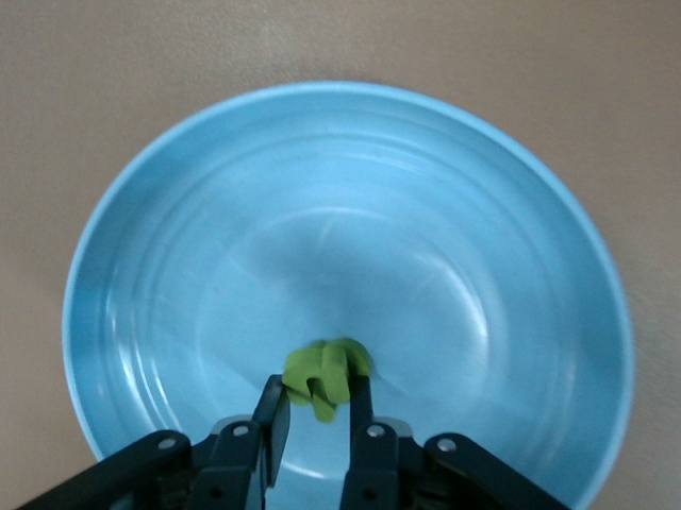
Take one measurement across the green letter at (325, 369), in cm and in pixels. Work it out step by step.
Physical size: about 3.1 cm
Opposite edges: (298, 404), (349, 339)
Size in the image = sqrt((349 - 298)^2 + (404 - 339)^2) = 83 px
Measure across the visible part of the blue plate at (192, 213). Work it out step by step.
Physical size: about 18.4 cm
Opposite edges: (75, 254), (629, 313)
Size in the image = sqrt((629 - 75)^2 + (313 - 254)^2) = 557 px
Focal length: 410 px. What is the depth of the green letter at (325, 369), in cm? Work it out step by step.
Depth = focal length * physical size / size in the image = 410 * 3.1 / 83 = 15.3 cm
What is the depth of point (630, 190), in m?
0.145
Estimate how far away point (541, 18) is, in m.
0.136
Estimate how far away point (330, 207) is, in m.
0.151
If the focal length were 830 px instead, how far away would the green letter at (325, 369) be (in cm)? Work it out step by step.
Depth = focal length * physical size / size in the image = 830 * 3.1 / 83 = 31.0 cm
